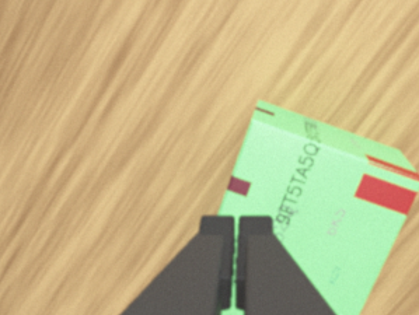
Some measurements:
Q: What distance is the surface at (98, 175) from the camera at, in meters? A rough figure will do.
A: Seen from the camera, the surface at (98, 175) lies at a depth of 0.20 meters.
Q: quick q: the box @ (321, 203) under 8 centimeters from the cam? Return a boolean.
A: false
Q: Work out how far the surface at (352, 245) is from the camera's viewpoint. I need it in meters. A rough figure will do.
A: Seen from the camera, the surface at (352, 245) lies at a depth of 0.15 meters.
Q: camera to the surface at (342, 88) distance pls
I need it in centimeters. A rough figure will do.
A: From where the picture was taken, the surface at (342, 88) is about 17 centimeters away.
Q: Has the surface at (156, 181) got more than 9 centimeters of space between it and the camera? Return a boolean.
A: true
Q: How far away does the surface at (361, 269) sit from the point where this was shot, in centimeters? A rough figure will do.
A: Seen from the camera, the surface at (361, 269) lies at a depth of 15 centimeters.
